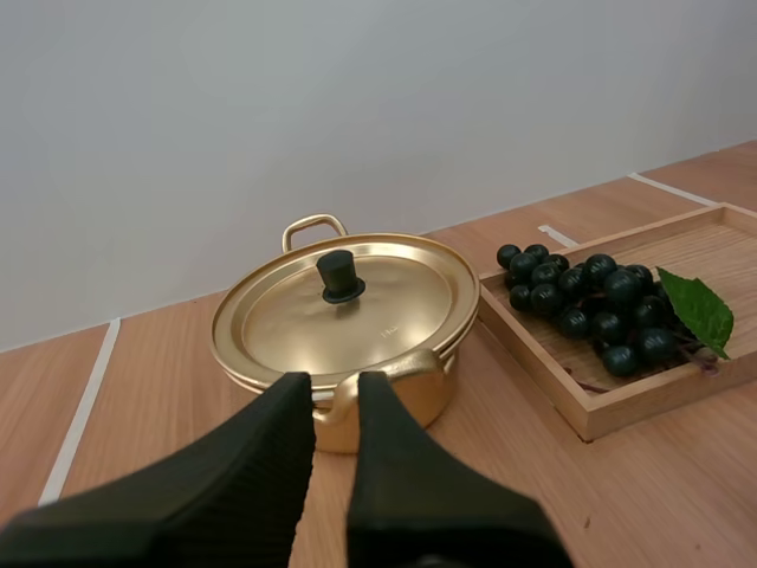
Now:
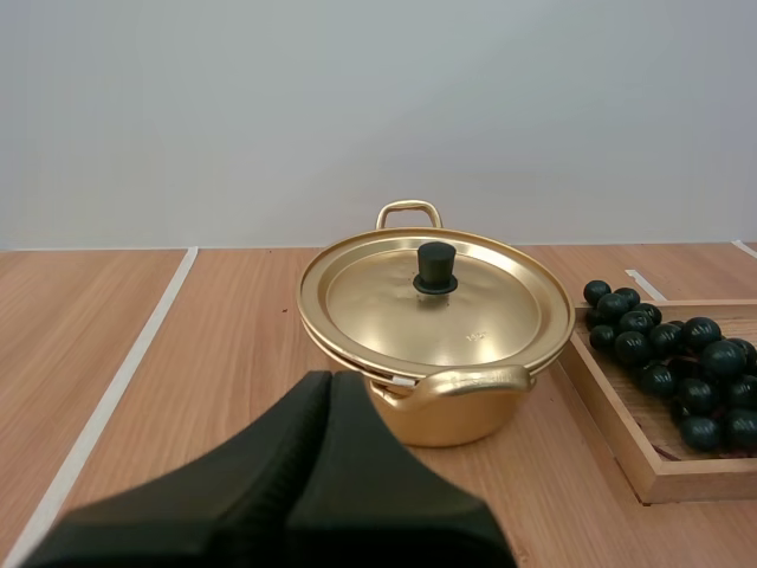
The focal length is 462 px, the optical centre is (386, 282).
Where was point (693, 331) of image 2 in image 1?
[592, 269]
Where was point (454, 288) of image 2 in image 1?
[363, 290]
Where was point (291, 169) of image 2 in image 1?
[191, 216]
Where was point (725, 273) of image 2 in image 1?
[627, 206]
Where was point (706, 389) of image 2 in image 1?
[614, 319]
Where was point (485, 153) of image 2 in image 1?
[376, 152]
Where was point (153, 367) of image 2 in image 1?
[90, 452]
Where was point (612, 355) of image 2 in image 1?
[533, 311]
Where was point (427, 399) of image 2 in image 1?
[346, 406]
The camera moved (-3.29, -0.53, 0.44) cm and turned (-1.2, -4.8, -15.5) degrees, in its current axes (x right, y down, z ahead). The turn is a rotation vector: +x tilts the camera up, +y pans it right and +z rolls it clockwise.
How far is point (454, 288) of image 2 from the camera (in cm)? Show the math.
Same point in image 1: (363, 290)
Lens distortion: small
Without the rotation = (363, 290) rotated by (1.2, 4.8, 15.5) degrees = (401, 279)
Shift in x = 401 - 454 = -53 px
Pixels from centre = 401 - 386 = 15 px
Depth = (focal length * move right - pixels from centre * move ahead) / shift = (462 * (-3.29) - 15 * 0.44) / (-53) = (-1519.98 - 6.6) / (-53) = -1526.58 / (-53) = 28.8 cm
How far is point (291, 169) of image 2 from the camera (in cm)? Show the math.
Same point in image 1: (191, 216)
Lens distortion: small
Without the rotation = (191, 216) rotated by (1.2, 4.8, 15.5) degrees = (259, 165)
Shift in x = 259 - 291 = -32 px
Pixels from centre = 259 - 386 = -127 px
Depth = (focal length * move right - pixels from centre * move ahead) / shift = (462 * (-3.29) - (-127) * 0.44) / (-32) = (-1519.98 - (-55.88)) / (-32) = -1464.1 / (-32) = 45.8 cm
